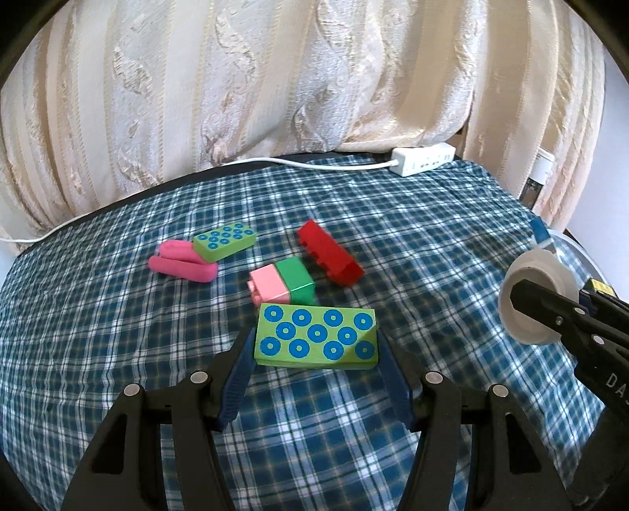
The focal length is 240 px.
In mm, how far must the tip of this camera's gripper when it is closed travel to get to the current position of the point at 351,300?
76

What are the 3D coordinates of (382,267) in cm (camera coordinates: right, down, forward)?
(6.4, 0.1, 22.6)

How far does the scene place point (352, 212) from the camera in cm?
29.0

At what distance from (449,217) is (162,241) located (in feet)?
1.23

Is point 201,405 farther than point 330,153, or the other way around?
point 330,153

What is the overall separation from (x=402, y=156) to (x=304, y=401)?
368mm

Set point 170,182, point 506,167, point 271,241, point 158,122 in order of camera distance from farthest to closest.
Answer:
point 506,167 → point 170,182 → point 158,122 → point 271,241

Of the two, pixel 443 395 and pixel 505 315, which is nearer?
pixel 443 395

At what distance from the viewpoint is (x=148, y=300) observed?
0.633 ft

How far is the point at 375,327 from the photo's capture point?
4.60 inches

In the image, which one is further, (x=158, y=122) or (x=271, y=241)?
(x=158, y=122)

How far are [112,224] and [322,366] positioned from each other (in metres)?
0.40

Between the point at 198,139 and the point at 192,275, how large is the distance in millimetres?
266

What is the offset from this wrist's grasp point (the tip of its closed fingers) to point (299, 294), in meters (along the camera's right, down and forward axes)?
(-0.012, -0.014, 0.044)

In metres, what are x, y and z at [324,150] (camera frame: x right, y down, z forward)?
(0.016, -0.203, 0.393)

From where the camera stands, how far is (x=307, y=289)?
17.6cm

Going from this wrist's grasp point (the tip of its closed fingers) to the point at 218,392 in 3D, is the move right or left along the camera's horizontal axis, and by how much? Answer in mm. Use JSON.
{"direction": "left", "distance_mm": 32}

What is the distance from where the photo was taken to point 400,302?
0.644ft

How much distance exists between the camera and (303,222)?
0.897 ft

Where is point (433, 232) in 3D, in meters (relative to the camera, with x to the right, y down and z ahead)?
(0.142, -0.041, 0.267)

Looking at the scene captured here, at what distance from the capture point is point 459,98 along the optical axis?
0.27m

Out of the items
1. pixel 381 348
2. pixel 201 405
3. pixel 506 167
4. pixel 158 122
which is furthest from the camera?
pixel 506 167

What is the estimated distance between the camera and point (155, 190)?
0.35 metres

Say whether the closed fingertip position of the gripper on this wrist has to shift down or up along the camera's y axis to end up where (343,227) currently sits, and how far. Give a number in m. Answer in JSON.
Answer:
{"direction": "up", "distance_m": 0.079}

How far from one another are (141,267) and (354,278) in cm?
23.1

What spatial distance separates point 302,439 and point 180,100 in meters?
0.45

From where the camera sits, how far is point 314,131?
350mm
